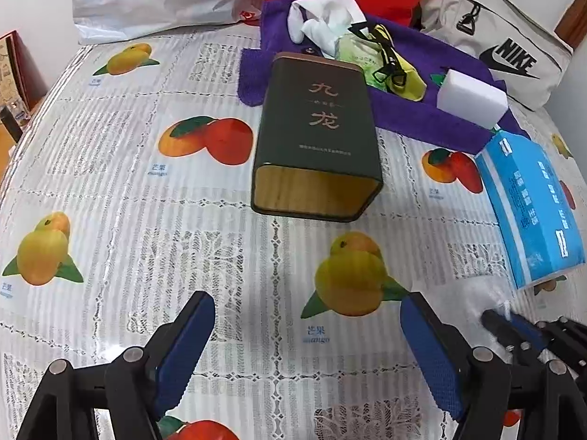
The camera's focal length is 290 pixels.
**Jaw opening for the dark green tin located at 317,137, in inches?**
Approx. 3.0in.

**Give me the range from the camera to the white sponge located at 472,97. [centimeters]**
Approx. 27.2cm.

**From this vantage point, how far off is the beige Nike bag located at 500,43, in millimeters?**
Approx. 335mm.

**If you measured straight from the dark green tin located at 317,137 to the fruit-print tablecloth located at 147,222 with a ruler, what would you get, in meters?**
Approx. 0.135m.

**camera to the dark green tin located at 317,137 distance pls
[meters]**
Approx. 0.170m.

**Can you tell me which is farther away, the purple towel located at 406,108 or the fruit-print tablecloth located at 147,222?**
The purple towel.

